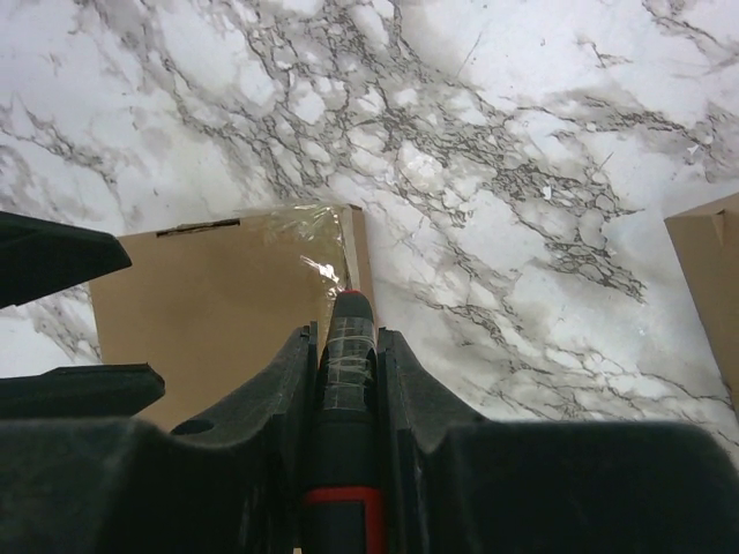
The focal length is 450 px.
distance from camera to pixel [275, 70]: 321 mm
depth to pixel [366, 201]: 317 mm
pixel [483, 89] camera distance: 292 mm
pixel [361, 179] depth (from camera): 316 mm
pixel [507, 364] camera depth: 308 mm
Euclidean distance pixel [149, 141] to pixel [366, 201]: 180 mm
